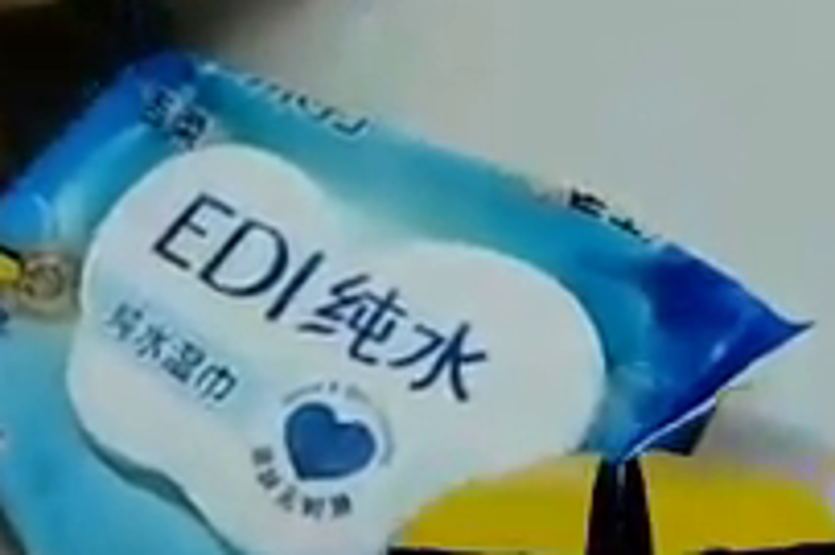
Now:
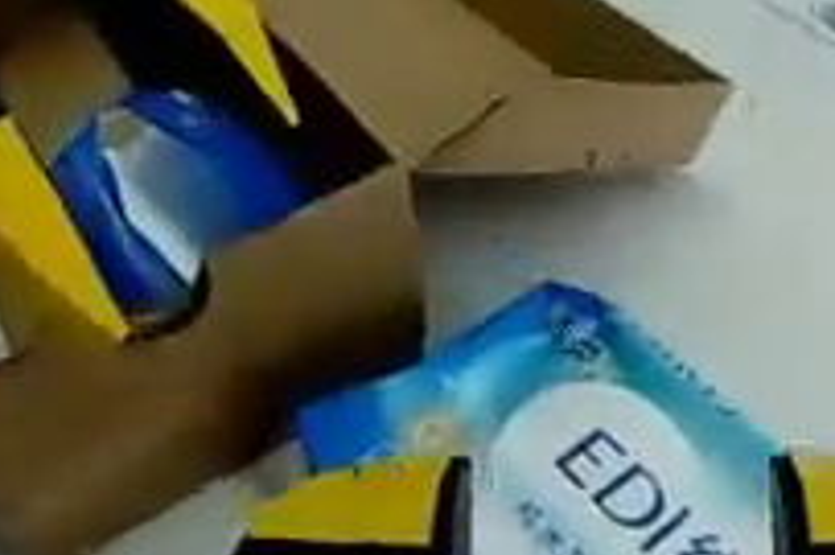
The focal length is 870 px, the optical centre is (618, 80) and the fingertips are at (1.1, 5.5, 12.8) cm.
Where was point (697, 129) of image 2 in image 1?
out of view
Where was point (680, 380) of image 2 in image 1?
[290, 115]
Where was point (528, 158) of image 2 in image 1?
out of view
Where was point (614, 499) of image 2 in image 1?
[226, 268]
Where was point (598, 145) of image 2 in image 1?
out of view
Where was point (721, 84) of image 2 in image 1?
out of view
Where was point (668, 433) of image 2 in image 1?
[289, 177]
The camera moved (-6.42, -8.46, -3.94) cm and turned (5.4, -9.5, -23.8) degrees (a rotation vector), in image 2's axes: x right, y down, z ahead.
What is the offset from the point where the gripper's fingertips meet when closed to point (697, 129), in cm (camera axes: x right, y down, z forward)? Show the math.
Same point in image 1: out of view, so can't triangulate
Depth by eye ≈ 34.3 cm
Right of the camera = (x − centre x) × depth ÷ focal length = (697 − 618) × 34.3 ÷ 870 = 3.1 cm
Down from the camera = (y − centre y) × depth ÷ focal length = (129 − 80) × 34.3 ÷ 870 = 1.9 cm
From the fingertips = (right, down, depth) − fingertips = (3.1, 1.9, 34.3) − (1.1, 5.5, 12.8) = (2.0, -3.6, 21.5) cm
Would the fingertips close on that exact spot? no
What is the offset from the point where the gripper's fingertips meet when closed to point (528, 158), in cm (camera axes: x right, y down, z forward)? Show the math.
Same point in image 1: out of view, so can't triangulate
Depth by eye ≈ 26.3 cm
Right of the camera = (x − centre x) × depth ÷ focal length = (528 − 618) × 26.3 ÷ 870 = -2.7 cm
Down from the camera = (y − centre y) × depth ÷ focal length = (158 − 80) × 26.3 ÷ 870 = 2.4 cm
From the fingertips = (right, down, depth) − fingertips = (-2.7, 2.4, 26.3) − (1.1, 5.5, 12.8) = (-3.8, -3.1, 13.5) cm
Would the fingertips close on that exact spot? no
